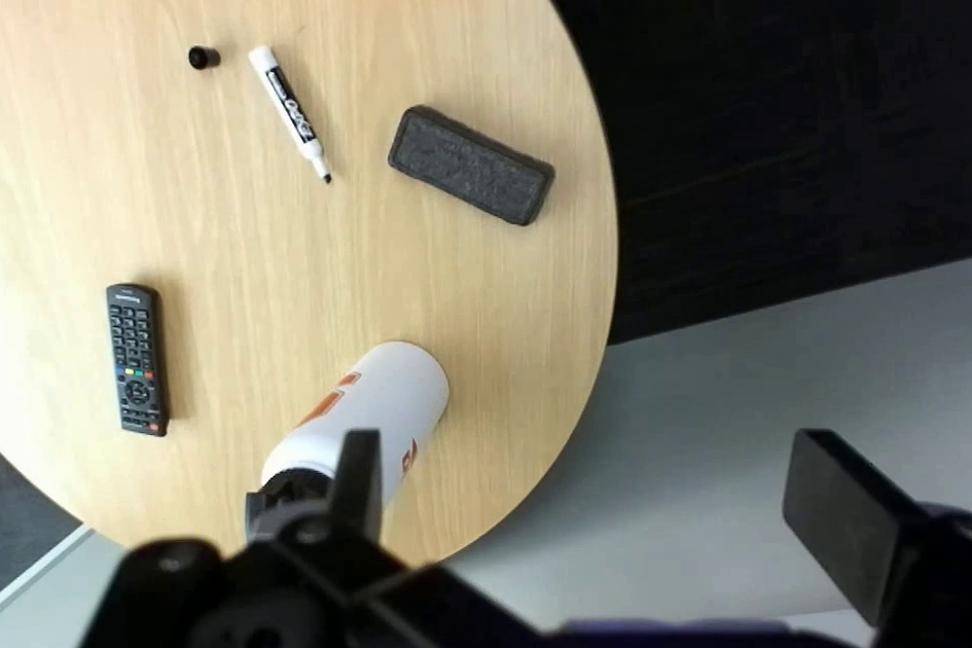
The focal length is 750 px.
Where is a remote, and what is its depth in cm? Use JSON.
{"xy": [137, 358], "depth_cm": 74.1}
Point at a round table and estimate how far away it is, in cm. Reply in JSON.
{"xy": [12, 175], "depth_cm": 72.4}
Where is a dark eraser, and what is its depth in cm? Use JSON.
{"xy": [472, 164], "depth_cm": 59.1}
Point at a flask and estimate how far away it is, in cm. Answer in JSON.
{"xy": [388, 397], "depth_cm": 61.3}
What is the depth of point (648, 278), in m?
1.373
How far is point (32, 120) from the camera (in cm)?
69.8
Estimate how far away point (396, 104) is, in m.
0.612
